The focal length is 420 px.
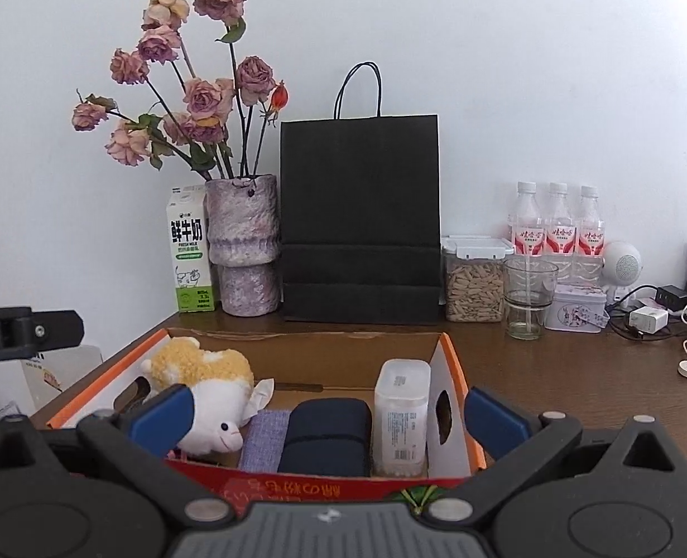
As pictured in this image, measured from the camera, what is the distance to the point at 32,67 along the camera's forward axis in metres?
0.77

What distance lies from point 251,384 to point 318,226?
12.91 inches

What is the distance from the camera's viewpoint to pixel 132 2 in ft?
2.27

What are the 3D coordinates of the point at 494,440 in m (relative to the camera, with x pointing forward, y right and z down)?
(0.107, 0.043, 0.046)

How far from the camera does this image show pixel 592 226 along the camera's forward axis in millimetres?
627

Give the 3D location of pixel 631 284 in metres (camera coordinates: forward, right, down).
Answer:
(0.619, 0.520, 0.006)

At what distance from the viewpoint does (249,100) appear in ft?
1.83

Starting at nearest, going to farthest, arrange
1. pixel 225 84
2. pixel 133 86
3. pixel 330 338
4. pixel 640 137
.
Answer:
pixel 330 338 → pixel 225 84 → pixel 640 137 → pixel 133 86

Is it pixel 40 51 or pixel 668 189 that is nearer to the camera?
pixel 668 189

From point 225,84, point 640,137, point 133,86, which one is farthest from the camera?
point 133,86

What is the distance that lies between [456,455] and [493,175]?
0.54 metres

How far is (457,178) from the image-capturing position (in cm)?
69.0

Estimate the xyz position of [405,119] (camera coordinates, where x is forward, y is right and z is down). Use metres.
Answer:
(0.580, 0.093, -0.237)

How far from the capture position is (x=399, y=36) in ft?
2.10

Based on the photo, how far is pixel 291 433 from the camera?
329 mm

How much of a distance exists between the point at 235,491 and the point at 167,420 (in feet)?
0.54

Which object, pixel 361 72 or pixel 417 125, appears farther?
pixel 361 72

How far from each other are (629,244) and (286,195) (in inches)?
24.17

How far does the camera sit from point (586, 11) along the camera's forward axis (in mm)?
558

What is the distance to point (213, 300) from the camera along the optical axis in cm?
74.1

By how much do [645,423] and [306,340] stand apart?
0.39m

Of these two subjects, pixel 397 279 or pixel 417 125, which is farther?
pixel 397 279

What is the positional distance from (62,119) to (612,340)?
1.23 metres
